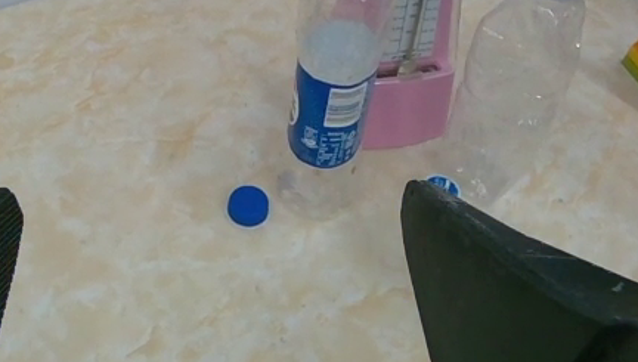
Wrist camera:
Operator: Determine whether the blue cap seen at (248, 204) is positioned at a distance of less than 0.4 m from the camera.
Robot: No.
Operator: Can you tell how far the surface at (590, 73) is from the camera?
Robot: 643 mm.
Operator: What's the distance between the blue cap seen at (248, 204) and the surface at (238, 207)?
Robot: 8 mm.
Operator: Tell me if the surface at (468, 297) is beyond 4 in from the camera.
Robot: Yes.
